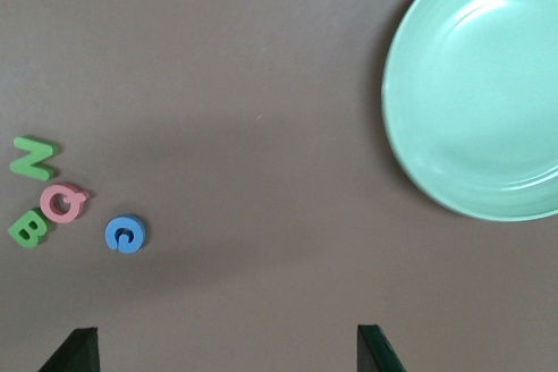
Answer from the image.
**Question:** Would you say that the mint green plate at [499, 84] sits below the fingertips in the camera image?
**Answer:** no

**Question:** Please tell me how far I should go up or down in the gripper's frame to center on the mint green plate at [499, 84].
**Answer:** 107 mm up

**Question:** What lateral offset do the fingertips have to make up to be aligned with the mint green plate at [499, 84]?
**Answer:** 191 mm right

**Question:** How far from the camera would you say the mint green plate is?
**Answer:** 320 mm

